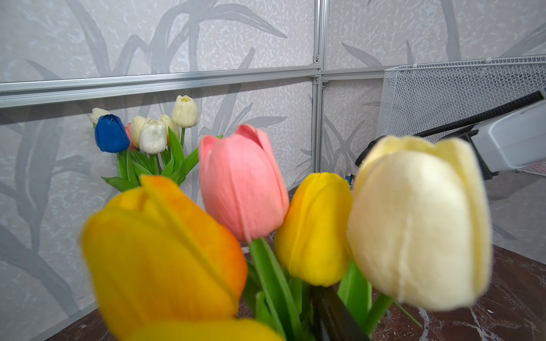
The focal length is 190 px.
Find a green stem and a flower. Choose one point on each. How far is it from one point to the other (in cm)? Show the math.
Green stem: at (384, 301), depth ≈ 6.9 cm
Flower: at (243, 188), depth ≈ 7.0 cm
Offset across the image ≈ 6.3 cm
Depth offset = 7.0 - 6.9 = 0.1 cm
Total distance = √(offset across the image² + depth offset²) = √(6.3² + 0.1²) = 6.3 cm
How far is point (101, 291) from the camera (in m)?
0.061
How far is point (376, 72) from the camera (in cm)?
56.7
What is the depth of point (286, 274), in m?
0.083
